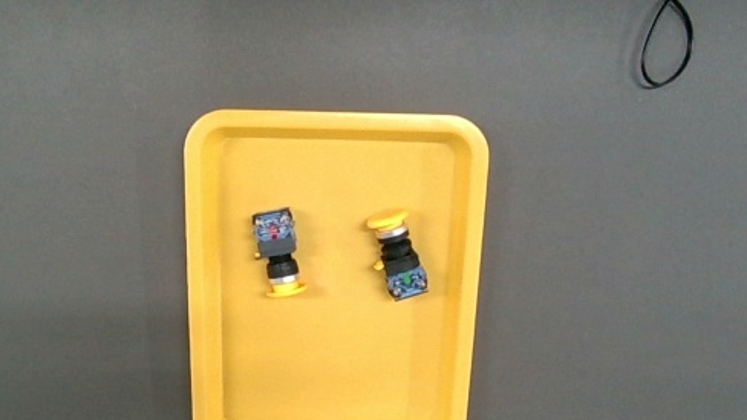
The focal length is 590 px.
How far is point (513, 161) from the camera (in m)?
0.534
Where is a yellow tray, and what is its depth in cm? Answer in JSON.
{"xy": [337, 371], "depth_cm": 58.7}
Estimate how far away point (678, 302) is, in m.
0.560
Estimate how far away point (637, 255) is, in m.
0.550
